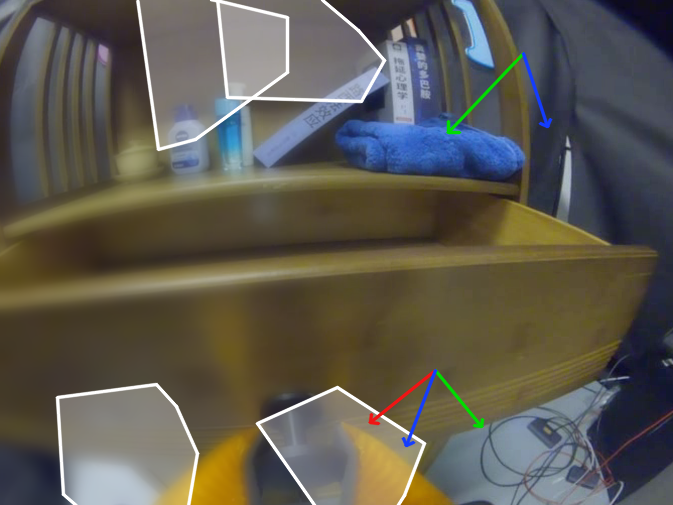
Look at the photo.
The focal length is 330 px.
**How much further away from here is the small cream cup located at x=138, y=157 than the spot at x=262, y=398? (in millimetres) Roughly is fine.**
314 mm

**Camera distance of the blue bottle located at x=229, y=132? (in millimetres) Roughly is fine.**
488 mm

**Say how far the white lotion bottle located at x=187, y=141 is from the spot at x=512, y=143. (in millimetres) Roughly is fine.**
450 mm

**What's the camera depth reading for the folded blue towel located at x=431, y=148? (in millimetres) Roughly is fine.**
287 mm

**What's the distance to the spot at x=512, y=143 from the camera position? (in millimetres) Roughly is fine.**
302 mm

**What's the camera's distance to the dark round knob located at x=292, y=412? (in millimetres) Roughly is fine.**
122 mm

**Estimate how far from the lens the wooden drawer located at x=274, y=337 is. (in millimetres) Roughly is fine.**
116 mm

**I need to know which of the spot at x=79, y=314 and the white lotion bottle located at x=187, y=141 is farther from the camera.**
the white lotion bottle located at x=187, y=141

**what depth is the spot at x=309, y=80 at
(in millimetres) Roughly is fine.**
555 mm

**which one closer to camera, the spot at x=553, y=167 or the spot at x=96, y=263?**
the spot at x=96, y=263

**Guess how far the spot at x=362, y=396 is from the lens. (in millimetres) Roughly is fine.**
137 mm

